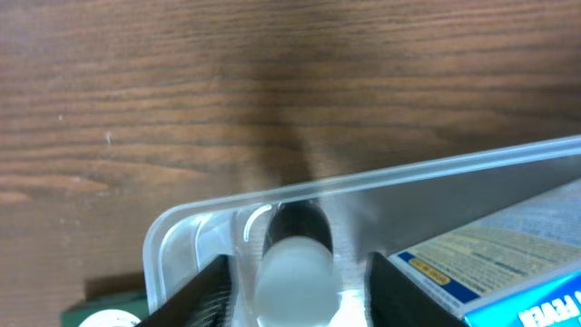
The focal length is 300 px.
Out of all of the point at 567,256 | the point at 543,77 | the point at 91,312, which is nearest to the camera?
the point at 567,256

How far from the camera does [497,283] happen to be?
111 millimetres

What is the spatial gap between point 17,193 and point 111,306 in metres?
0.115

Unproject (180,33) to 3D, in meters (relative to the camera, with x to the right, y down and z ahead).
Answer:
(-0.083, -0.096, 0.215)

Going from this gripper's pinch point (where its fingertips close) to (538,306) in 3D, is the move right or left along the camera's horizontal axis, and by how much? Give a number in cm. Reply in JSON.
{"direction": "right", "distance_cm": 8.6}

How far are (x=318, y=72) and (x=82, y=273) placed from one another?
227 mm

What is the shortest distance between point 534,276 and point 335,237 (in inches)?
4.68

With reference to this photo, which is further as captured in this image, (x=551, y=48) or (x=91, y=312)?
(x=551, y=48)

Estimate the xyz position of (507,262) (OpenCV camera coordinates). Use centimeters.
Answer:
(9.0, 4.1, 12.3)

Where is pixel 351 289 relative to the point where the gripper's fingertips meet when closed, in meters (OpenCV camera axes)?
(0.043, 0.055, 0.114)

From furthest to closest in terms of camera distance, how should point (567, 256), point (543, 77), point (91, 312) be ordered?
point (543, 77) → point (91, 312) → point (567, 256)

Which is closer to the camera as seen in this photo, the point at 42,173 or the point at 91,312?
the point at 91,312

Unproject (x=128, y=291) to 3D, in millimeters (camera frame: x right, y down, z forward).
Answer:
(-120, 92, 213)

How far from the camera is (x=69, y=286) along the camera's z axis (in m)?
0.214

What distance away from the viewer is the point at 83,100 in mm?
216

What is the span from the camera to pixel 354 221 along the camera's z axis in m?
0.210

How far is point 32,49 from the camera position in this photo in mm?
217

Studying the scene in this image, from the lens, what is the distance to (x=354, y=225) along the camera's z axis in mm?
210

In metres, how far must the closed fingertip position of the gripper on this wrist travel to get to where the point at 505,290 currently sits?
0.080

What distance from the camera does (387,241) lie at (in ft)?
0.687

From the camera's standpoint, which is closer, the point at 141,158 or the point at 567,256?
the point at 567,256

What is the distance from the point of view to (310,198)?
0.212 metres

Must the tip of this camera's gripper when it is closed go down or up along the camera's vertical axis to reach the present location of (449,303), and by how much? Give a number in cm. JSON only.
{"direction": "down", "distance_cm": 1.9}

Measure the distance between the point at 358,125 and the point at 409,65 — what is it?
0.057 m

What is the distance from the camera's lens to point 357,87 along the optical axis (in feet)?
0.694

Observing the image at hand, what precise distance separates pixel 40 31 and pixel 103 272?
185 millimetres

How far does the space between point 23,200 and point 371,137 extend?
10.24 inches
